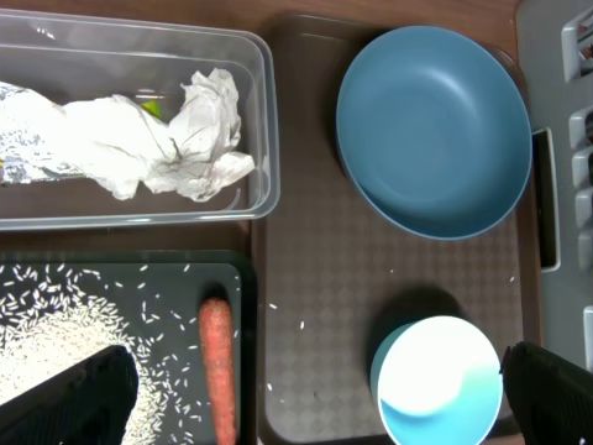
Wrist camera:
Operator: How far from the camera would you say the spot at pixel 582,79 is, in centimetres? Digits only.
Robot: 39.9
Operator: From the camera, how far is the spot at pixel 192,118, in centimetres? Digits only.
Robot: 32.0
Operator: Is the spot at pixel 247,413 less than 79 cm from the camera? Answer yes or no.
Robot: Yes
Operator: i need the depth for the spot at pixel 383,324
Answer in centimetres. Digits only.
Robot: 38.3
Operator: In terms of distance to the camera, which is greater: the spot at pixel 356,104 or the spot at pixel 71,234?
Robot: spot at pixel 356,104
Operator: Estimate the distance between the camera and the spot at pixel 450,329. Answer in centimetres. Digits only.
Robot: 36.1
